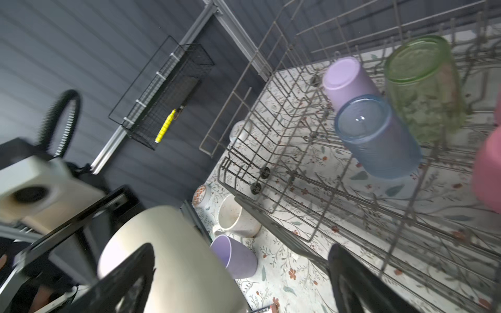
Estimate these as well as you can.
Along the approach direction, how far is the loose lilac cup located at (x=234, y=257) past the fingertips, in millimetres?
176
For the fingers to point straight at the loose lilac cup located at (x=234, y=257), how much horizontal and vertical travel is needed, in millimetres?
left 12; down 266
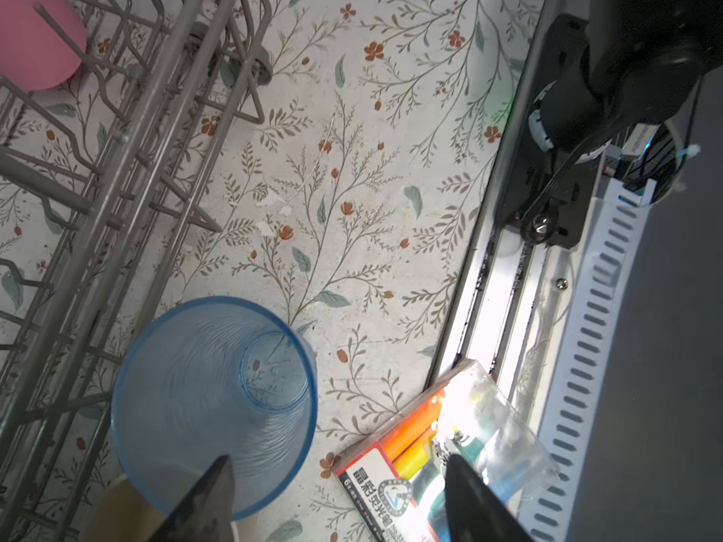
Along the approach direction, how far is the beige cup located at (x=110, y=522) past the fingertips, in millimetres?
37
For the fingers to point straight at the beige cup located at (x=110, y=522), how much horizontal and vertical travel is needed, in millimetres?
left 111; down 83
